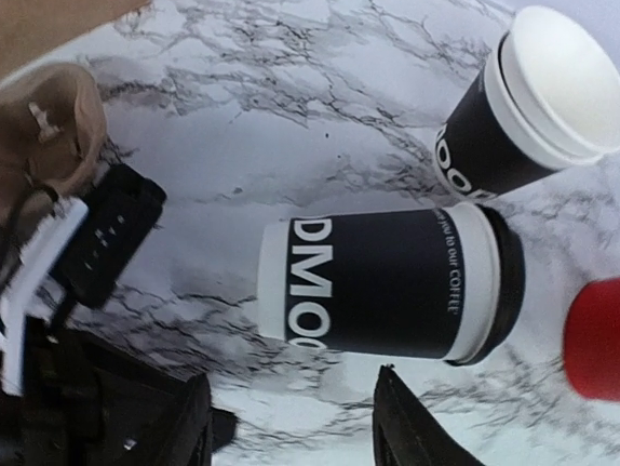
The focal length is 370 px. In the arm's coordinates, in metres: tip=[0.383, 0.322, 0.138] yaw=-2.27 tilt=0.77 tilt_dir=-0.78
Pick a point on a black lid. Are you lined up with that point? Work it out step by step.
Black lid: at (513, 277)
Going straight down, the gripper lands at: (272, 354)
Gap right in the image ≈ 0.105 m
Gap up in the image ≈ 0.032 m
Image right, in the arm's axes = (cos(yaw), sin(yaw)) = (cos(-2.27), sin(-2.27)) = (-0.644, -0.765)
Image up, in the arm's axes = (-sin(yaw), cos(yaw)) = (0.765, -0.644)
Move = gap right × image right + gap up × image up = 0.105 × (-0.644, -0.765) + 0.032 × (0.765, -0.644) = (-0.043, -0.101) m
New position = tip + move = (0.383, 0.322) + (-0.043, -0.101) = (0.340, 0.221) m
Length of the move = √((-0.043)² + (-0.101)²) = 0.110 m
Lined up (within 0.02 m)? 0.110 ≥ 0.02, so no
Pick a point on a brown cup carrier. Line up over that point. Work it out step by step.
Brown cup carrier: at (38, 131)
Going straight down, the gripper lands at: (272, 354)
Gap right in the image ≈ -0.176 m
Gap up in the image ≈ 0.144 m
Image right, in the arm's axes = (cos(yaw), sin(yaw)) = (cos(-2.27), sin(-2.27)) = (-0.644, -0.765)
Image up, in the arm's axes = (-sin(yaw), cos(yaw)) = (0.765, -0.644)
Move = gap right × image right + gap up × image up = -0.176 × (-0.644, -0.765) + 0.144 × (0.765, -0.644) = (0.224, 0.042) m
New position = tip + move = (0.383, 0.322) + (0.224, 0.042) = (0.607, 0.364) m
Length of the move = √(0.224² + 0.042²) = 0.228 m
Lined up already (within 0.02 m)? 0.228 ≥ 0.02, so no
